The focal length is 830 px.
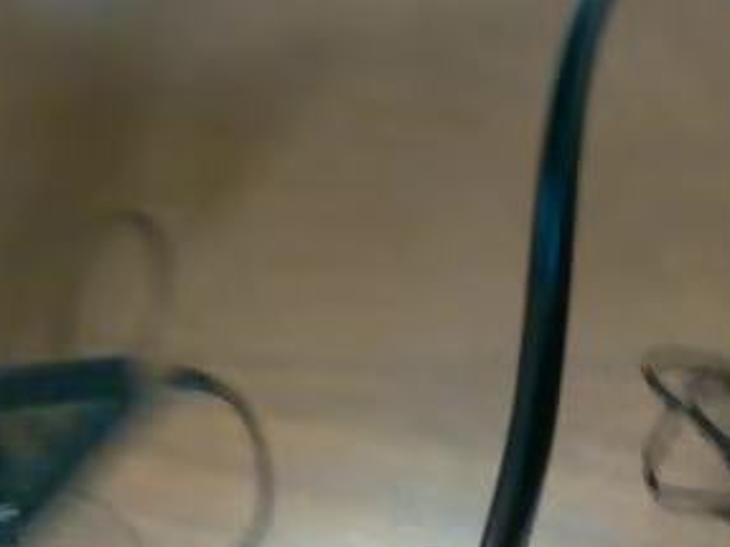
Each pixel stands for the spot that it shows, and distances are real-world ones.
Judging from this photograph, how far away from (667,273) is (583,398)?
0.261 ft

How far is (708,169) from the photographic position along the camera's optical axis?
1.305ft

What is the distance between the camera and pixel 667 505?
0.39 m

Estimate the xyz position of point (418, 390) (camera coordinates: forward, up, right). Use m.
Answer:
(0.504, -0.072, 0.034)

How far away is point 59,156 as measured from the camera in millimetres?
833

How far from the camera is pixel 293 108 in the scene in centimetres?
61.6

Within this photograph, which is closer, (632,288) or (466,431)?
(632,288)

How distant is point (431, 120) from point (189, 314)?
0.26m

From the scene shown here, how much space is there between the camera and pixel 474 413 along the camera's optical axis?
47.4 centimetres

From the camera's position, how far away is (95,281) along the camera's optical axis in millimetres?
763

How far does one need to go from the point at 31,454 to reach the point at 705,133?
0.33m

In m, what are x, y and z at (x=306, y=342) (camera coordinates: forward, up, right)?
(0.575, -0.047, -0.038)

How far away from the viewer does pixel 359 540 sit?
52.0cm

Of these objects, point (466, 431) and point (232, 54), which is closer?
point (466, 431)

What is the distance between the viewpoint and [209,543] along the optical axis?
0.62 meters

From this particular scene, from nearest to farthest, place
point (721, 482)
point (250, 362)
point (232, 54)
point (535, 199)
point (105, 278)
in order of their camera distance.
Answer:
point (721, 482)
point (535, 199)
point (250, 362)
point (232, 54)
point (105, 278)

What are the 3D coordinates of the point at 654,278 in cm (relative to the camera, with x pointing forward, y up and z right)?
(40.9, -0.3, 15.0)

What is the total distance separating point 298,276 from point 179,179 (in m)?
0.17

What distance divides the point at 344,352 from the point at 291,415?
0.06 meters

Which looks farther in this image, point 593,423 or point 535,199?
point 535,199

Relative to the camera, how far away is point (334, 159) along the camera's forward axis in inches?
22.86

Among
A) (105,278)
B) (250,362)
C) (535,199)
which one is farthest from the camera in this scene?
(105,278)

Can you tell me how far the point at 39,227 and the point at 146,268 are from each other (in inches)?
7.33
